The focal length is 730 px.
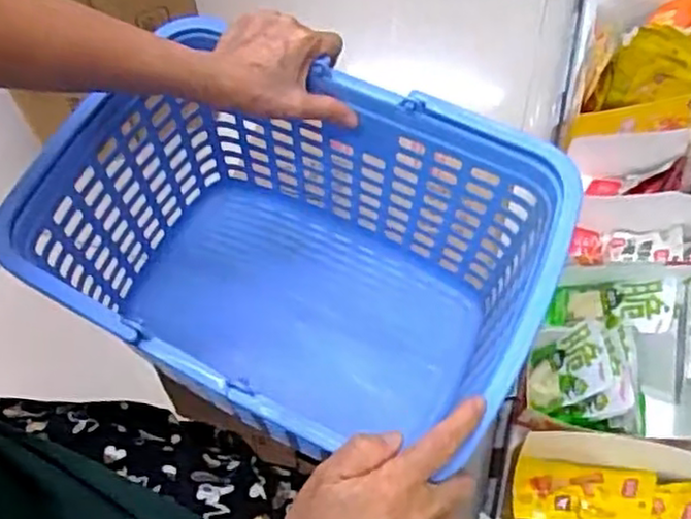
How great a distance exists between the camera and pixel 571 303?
1.004 meters

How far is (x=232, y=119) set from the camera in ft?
2.373

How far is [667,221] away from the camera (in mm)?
984

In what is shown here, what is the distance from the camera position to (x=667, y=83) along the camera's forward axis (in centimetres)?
94.7

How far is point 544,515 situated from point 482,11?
1.161 metres

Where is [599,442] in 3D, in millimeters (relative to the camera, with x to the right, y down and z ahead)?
(303, 217, 905)

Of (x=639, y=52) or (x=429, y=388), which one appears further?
(x=639, y=52)

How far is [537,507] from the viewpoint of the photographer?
2.857ft

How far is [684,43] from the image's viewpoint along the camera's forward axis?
0.961 metres

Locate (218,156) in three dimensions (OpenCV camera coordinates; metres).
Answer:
(-0.137, -0.111, 0.772)

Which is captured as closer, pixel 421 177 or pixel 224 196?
pixel 421 177

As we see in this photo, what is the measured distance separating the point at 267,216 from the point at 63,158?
0.266 metres

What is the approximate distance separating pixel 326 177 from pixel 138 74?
9.91 inches

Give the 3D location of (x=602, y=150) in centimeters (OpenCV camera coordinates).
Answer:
(37.0, -15.9, 107.2)

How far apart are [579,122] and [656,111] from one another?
10.1cm

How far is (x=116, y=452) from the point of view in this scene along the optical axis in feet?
1.705

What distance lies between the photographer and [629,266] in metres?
0.938

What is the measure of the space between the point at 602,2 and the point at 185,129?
83.2 cm

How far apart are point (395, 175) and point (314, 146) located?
87mm

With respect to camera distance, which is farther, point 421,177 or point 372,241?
point 372,241

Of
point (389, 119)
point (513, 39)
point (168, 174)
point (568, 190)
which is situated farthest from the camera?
point (513, 39)

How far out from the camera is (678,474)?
847 mm

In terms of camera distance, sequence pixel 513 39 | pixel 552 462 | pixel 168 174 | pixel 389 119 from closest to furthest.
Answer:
pixel 389 119 < pixel 168 174 < pixel 552 462 < pixel 513 39
